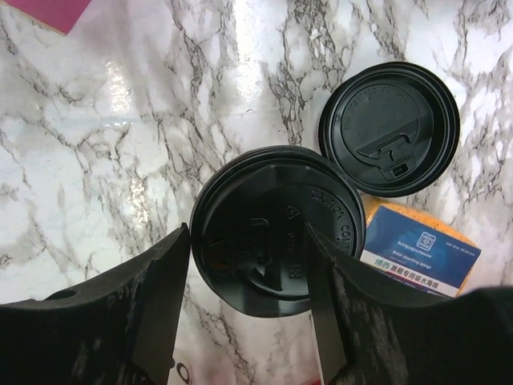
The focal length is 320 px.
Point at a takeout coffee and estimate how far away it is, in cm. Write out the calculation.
Position in the image: (264, 208)
Edge pixels: (216, 293), (331, 163)
Size in pixels = √((331 − 216)² + (293 − 163)²) = 174 px
Physical size ≈ 8.5 cm
Depth = focal length × physical size ÷ size in pixels = 320 × 8.5 ÷ 174 = 15.6 cm
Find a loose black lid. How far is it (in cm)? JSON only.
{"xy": [389, 129], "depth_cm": 23.0}
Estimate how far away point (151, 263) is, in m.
0.099
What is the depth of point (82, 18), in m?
0.231
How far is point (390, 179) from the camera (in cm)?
23.8
